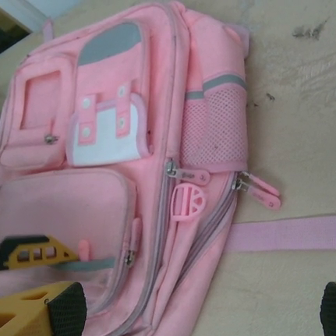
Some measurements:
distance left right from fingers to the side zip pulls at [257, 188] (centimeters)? Compared with the fingertips, the side zip pulls at [257, 188] sits off to the side by 4.6 centimeters right.
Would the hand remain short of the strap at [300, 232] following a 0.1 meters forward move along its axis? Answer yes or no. yes
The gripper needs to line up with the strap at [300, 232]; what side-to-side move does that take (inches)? The off-center distance of the strap at [300, 232] from the gripper centerline is 3.1 inches right.
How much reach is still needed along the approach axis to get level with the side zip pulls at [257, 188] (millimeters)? Counting only the direction the gripper points, the side zip pulls at [257, 188] is ahead of the jaw tips by 172 millimeters.
